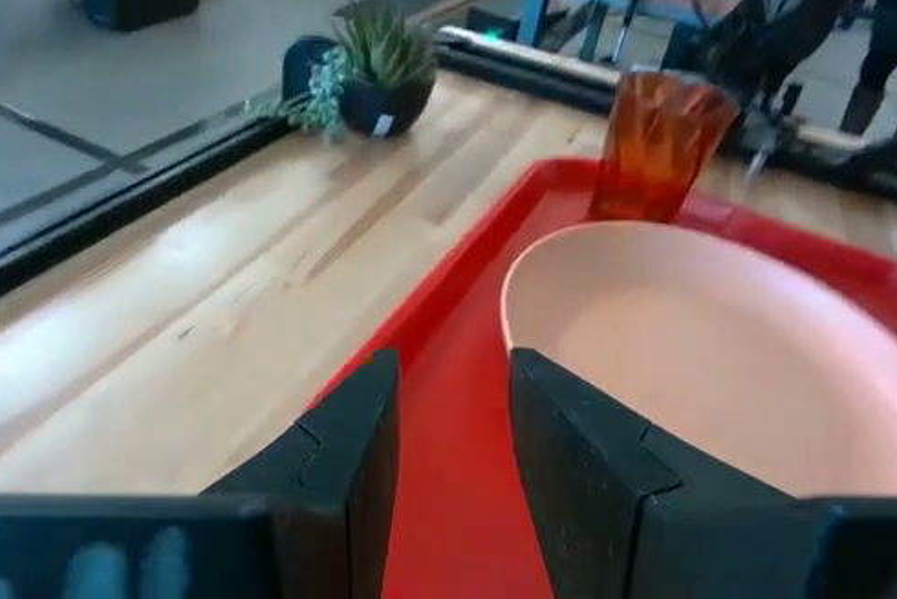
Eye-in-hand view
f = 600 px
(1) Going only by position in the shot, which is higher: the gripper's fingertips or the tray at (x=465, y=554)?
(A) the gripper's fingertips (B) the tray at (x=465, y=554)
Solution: (A) the gripper's fingertips
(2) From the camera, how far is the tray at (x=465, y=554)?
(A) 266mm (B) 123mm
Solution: (A) 266mm
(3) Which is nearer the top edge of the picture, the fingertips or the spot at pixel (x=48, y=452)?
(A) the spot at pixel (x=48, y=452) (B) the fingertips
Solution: (B) the fingertips
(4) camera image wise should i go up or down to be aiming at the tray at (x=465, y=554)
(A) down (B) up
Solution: (A) down
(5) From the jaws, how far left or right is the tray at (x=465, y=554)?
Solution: Right by 16mm.
